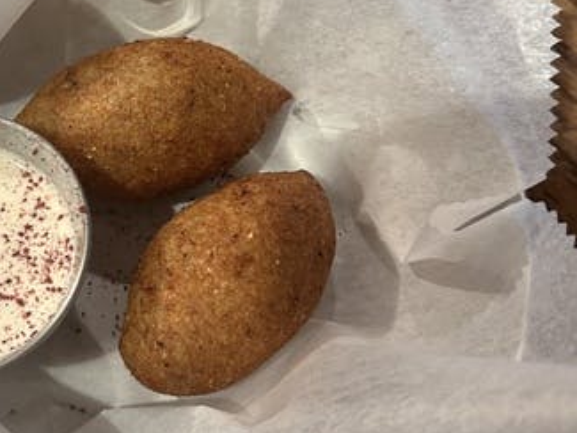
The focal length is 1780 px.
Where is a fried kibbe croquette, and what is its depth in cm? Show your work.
Location: (153, 114)
Edge pixels: (18, 121), (288, 96)
Size in pixels = √((288 - 18)² + (121 - 96)²) = 271 px
Physical size ≈ 6.7 cm
Depth = focal length · physical size / size in pixels = 1780 · 6.7 / 271 = 44.0 cm
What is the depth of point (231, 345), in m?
0.41
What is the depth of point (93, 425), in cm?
43.1
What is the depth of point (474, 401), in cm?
36.6
